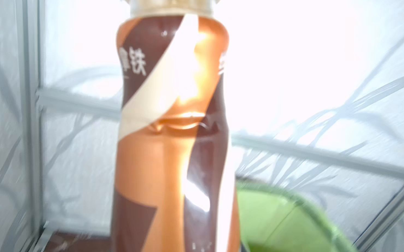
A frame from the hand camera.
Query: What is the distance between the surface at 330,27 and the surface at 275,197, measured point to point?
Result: My estimate is 404 mm.
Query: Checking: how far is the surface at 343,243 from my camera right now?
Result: Approximately 424 mm.
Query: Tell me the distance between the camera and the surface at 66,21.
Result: 326 mm from the camera.
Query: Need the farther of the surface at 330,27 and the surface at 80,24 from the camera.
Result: The surface at 330,27 is the farther one.
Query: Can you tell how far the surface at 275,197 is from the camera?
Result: Its depth is about 504 mm.
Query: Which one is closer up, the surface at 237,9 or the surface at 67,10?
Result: Should be the surface at 67,10.
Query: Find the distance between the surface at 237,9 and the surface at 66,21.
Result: Around 360 mm.
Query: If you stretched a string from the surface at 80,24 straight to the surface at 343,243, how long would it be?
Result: Looks like 671 mm.
